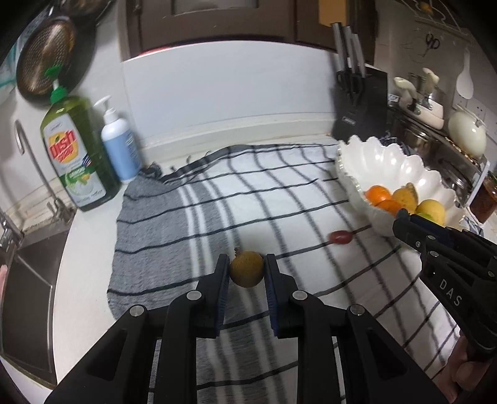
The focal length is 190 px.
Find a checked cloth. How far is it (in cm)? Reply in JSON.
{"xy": [278, 199], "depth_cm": 29.7}
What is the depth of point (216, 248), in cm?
23.6
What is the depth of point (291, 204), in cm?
29.0
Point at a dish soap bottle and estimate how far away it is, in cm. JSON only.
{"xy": [118, 138], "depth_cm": 27.2}
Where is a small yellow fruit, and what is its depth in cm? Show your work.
Pixel: (247, 265)
Endpoints: (243, 287), (250, 250)
Apparent size = √((250 - 243)² + (287 - 250)²) = 38 px
Physical size ≈ 2.3 cm
Distance from the camera = focal length · physical size / apparent size = 190 · 2.3 / 38 = 11.5 cm
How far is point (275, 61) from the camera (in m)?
0.328
